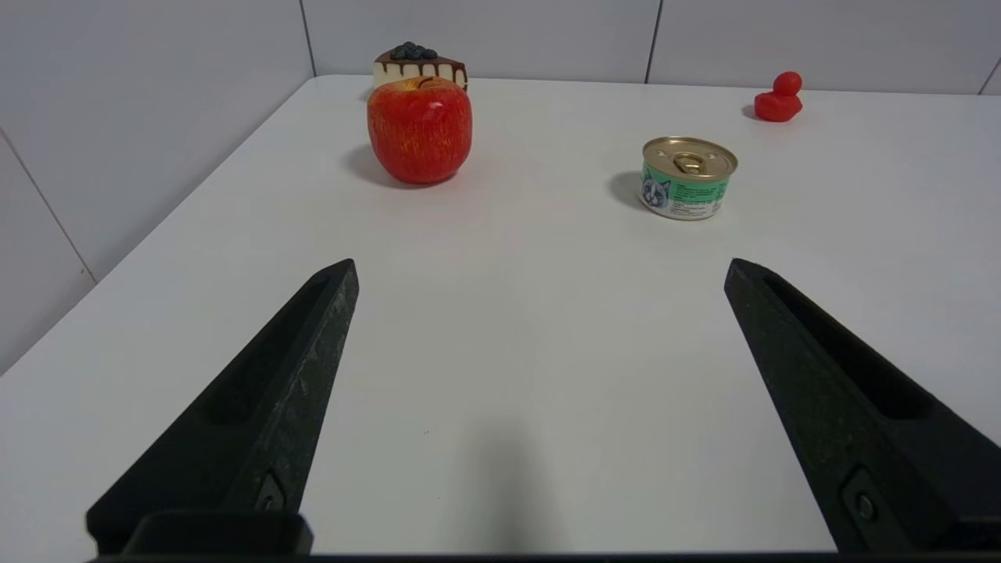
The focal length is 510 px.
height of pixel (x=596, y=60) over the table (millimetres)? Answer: Roughly 23 millimetres
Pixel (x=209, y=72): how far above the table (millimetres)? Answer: Roughly 66 millimetres
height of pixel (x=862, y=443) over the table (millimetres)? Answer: Roughly 131 millimetres
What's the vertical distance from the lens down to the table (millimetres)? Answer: Roughly 198 millimetres
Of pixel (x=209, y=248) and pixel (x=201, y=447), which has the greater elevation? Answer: Pixel (x=201, y=447)
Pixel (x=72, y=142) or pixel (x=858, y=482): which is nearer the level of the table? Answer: Pixel (x=72, y=142)
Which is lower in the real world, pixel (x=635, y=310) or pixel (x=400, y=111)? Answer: Pixel (x=635, y=310)
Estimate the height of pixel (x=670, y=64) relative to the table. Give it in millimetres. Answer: Roughly 21 millimetres
